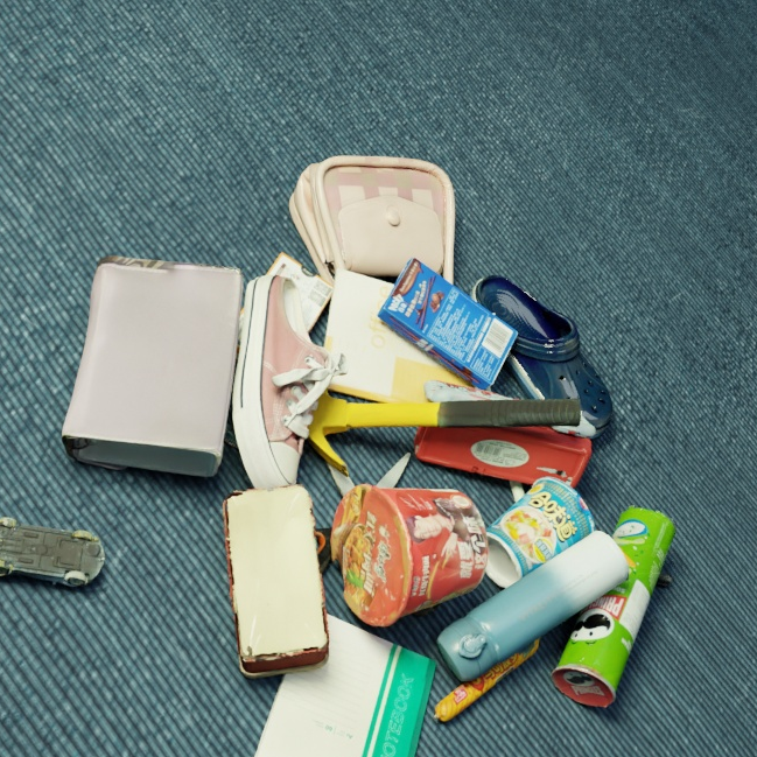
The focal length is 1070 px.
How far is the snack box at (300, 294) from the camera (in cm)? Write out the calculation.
Opposite edges: (291, 256), (243, 328)
Actual span across the line of sight ≈ 9.7 cm
Span in pixels = √((291 − 243)² + (328 − 256)²) = 87 px
Distance from the camera = focal length × actual span / span in pixels = 1070 × 9.7 / 87 = 119.3 cm
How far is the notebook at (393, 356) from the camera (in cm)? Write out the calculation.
Opposite edges: (330, 383), (464, 382)
Actual span across the line of sight ≈ 15.7 cm
Span in pixels = √((464 − 330)² + (383 − 382)²) = 134 px
Distance from the camera = focal length × actual span / span in pixels = 1070 × 15.7 / 134 = 125.4 cm
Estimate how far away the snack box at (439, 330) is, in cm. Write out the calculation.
Opposite edges: (394, 285), (504, 362)
Actual span across the line of sight ≈ 15.7 cm
Span in pixels = √((504 − 394)² + (362 − 285)²) = 134 px
Distance from the camera = focal length × actual span / span in pixels = 1070 × 15.7 / 134 = 125.4 cm
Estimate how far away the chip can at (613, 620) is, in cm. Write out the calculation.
Opposite edges: (652, 509), (577, 702)
Actual span across the line of sight ≈ 23.3 cm
Span in pixels = √((652 − 577)² + (702 − 509)²) = 207 px
Distance from the camera = focal length × actual span / span in pixels = 1070 × 23.3 / 207 = 120.4 cm
